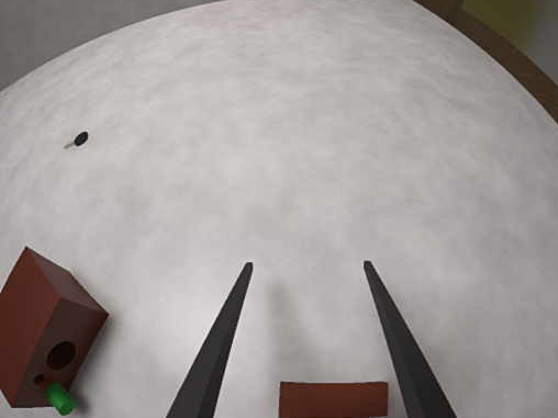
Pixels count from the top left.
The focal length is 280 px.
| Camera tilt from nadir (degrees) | 29 deg |
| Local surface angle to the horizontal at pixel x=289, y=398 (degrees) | 0 deg |
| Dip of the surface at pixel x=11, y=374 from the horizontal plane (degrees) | 0 deg |
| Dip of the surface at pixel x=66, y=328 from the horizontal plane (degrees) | 90 deg |
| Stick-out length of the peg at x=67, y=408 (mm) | 21 mm |
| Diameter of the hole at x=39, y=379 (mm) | 12 mm |
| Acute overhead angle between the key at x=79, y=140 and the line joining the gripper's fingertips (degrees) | 26 deg |
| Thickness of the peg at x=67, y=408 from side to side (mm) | 19 mm |
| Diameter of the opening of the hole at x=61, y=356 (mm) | 31 mm |
